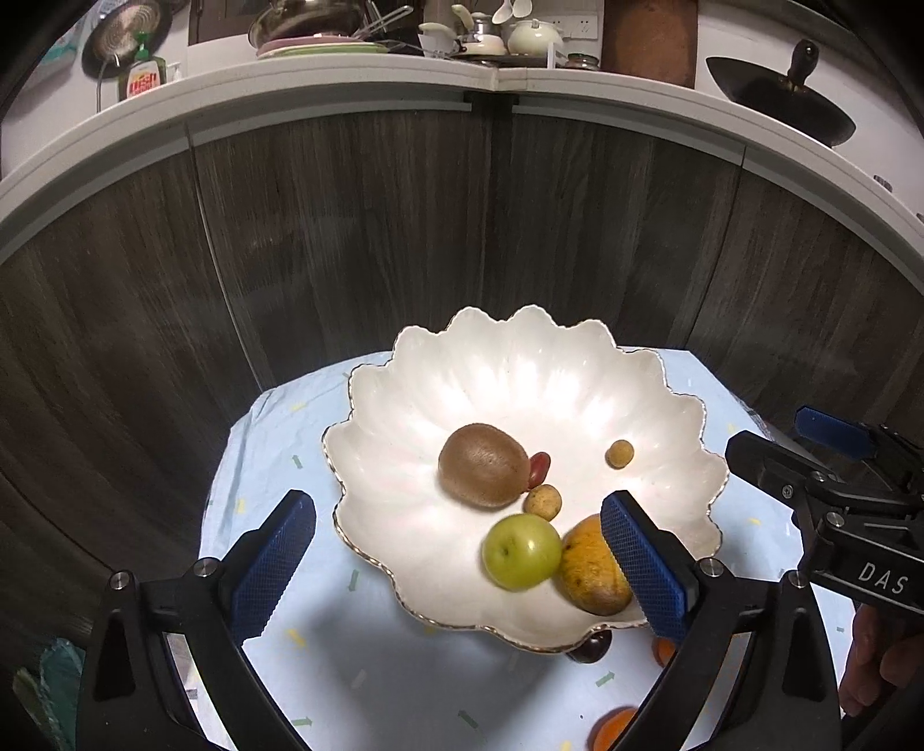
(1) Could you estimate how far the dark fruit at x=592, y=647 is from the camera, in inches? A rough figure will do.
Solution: 6 inches
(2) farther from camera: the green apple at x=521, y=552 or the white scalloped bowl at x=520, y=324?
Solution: the white scalloped bowl
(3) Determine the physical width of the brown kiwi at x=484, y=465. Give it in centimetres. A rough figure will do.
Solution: 6 centimetres
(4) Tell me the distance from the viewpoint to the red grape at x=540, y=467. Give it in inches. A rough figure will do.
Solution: 10 inches
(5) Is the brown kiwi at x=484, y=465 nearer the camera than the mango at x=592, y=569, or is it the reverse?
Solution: the mango
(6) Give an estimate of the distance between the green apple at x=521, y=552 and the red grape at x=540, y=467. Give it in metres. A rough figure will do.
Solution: 0.08 metres
